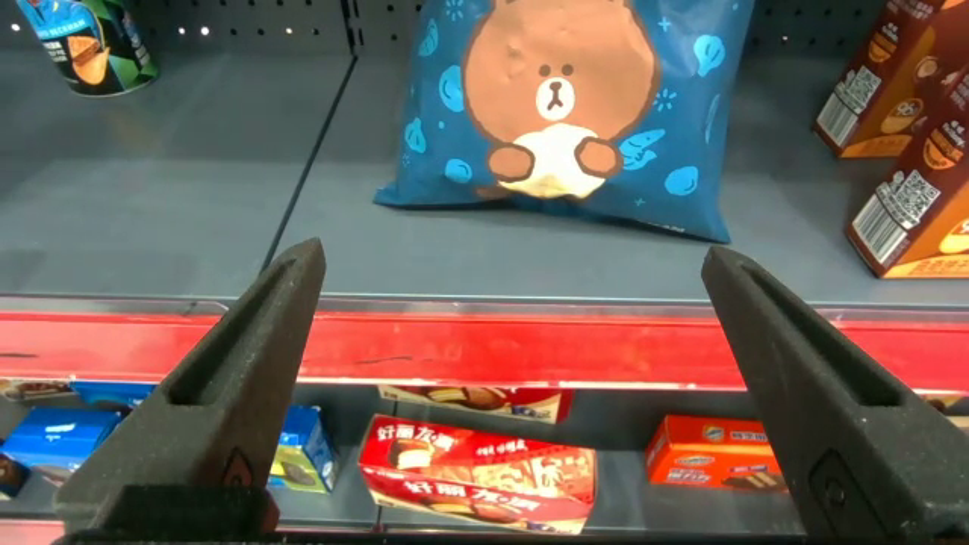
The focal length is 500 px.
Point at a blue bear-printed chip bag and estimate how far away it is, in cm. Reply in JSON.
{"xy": [560, 106], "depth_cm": 23.6}
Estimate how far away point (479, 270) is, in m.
0.285
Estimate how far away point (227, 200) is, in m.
0.324
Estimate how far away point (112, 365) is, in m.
0.281
